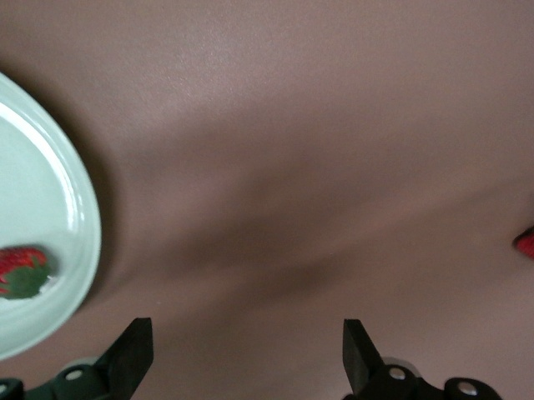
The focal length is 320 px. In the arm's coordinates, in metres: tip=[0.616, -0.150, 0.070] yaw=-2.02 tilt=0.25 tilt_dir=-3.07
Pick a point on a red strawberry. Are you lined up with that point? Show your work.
Red strawberry: at (25, 271)
Going straight down, the gripper lands at: (241, 257)
Offset right in the picture ≈ -0.131 m
Offset up in the picture ≈ 0.014 m (measured in the arm's xy plane; from this camera angle, the point appears below the landing spot)
Picture right, in the arm's axes = (cos(yaw), sin(yaw)) = (cos(-2.02), sin(-2.02)) = (-0.434, -0.901)
Picture up, in the arm's axes = (-sin(yaw), cos(yaw)) = (0.901, -0.434)
Move = offset right × picture right + offset up × picture up = -0.131 × (-0.434, -0.901) + 0.014 × (0.901, -0.434) = (0.069, 0.112) m
Goal = tip + move = (0.616, -0.150) + (0.069, 0.112) = (0.685, -0.038) m
Distance to move = √(0.069² + 0.112²) = 0.132 m
Lined up (within 0.02 m)? 0.132 ≥ 0.02, so no
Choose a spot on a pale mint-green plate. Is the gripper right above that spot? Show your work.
Pale mint-green plate: at (48, 207)
Going straight down, the gripper lands at: (241, 257)
Offset right in the picture ≈ -0.121 m
Offset up in the picture ≈ 0.047 m
Picture right, in the arm's axes = (cos(yaw), sin(yaw)) = (cos(-2.02), sin(-2.02)) = (-0.434, -0.901)
Picture up, in the arm's axes = (-sin(yaw), cos(yaw)) = (0.901, -0.434)
Move = offset right × picture right + offset up × picture up = -0.121 × (-0.434, -0.901) + 0.047 × (0.901, -0.434) = (0.095, 0.089) m
Goal = tip + move = (0.616, -0.150) + (0.095, 0.089) = (0.711, -0.061) m
Distance to move = √(0.095² + 0.089²) = 0.130 m
Lined up (within 0.02 m)? 0.130 ≥ 0.02, so no
